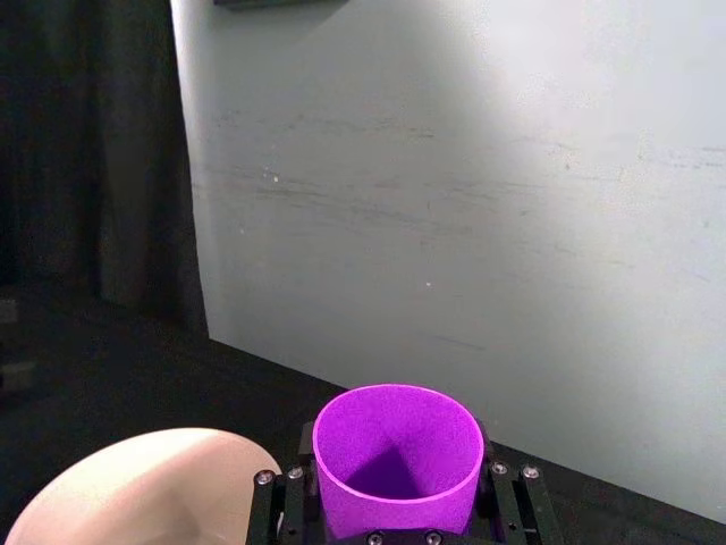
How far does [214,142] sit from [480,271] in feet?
1.96

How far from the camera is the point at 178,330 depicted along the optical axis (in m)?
0.61

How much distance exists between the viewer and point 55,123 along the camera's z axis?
2.528 ft

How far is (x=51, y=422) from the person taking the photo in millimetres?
432

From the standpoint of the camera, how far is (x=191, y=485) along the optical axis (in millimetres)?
297

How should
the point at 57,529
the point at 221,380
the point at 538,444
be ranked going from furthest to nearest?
the point at 538,444 → the point at 221,380 → the point at 57,529

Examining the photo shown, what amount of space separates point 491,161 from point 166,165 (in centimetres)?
59.4

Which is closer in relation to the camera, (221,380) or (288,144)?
(221,380)

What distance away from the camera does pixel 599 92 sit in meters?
0.58

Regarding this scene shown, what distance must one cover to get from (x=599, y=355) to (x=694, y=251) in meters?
0.19

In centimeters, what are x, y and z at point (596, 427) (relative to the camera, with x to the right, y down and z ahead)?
(36.1, 23.8, 68.4)

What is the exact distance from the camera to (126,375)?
1.657ft

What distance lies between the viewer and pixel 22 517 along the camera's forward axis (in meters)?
0.23

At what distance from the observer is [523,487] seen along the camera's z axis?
0.438 ft

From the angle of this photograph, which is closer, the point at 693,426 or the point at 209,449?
the point at 209,449

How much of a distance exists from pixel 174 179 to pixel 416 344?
0.55m

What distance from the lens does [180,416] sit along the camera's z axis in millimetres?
445

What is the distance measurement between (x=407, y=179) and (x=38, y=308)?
0.59 meters

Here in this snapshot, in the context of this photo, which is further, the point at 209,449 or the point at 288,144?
the point at 288,144

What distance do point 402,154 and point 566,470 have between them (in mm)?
509

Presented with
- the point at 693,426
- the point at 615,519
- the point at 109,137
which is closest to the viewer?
the point at 615,519

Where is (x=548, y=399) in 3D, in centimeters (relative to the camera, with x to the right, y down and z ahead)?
(29.6, 20.1, 70.8)

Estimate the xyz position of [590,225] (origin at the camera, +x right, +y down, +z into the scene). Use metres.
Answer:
(0.317, -0.066, 0.618)
